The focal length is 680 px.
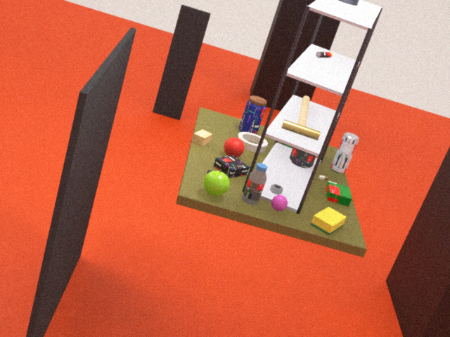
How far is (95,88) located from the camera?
1.817 metres

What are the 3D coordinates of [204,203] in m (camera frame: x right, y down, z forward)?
(-0.056, 0.094, 1.815)

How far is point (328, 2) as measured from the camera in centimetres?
187.5

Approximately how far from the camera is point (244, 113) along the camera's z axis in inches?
92.11

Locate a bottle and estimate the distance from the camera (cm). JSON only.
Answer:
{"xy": [255, 184], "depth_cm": 185.4}

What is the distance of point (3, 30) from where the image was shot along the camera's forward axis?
197.28 inches

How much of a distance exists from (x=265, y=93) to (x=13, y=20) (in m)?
2.056

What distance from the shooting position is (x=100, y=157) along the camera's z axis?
244.3cm

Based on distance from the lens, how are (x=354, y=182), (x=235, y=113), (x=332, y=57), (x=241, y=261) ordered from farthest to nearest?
(x=235, y=113)
(x=354, y=182)
(x=241, y=261)
(x=332, y=57)

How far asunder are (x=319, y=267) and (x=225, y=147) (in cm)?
134.5

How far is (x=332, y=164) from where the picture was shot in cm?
229.2

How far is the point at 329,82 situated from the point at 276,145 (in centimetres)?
52.6

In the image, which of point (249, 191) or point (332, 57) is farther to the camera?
point (332, 57)

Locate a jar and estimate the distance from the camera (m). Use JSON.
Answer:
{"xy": [252, 114], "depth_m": 2.317}

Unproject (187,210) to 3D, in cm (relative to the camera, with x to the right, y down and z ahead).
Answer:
(-18.8, 20.9, 338.2)

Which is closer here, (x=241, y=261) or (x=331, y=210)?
(x=331, y=210)

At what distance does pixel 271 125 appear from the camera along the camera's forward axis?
1.940 m

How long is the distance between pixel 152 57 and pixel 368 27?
3.943 meters

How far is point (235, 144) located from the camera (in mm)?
2105
